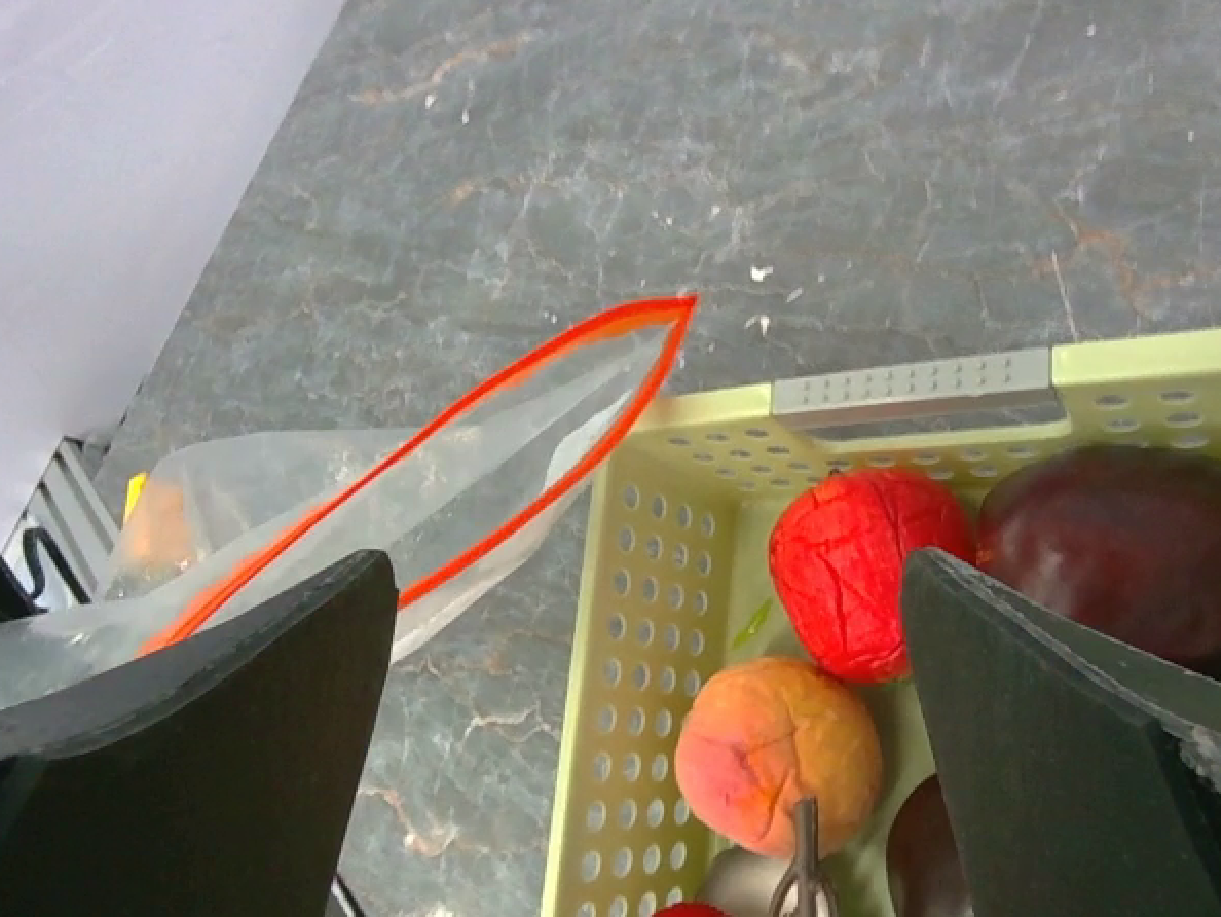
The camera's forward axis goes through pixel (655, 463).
1. What is the camera-relative position of the peach, in centimeters, with the axes x right, y down, z forward?
(3.6, 8.0, 26.1)
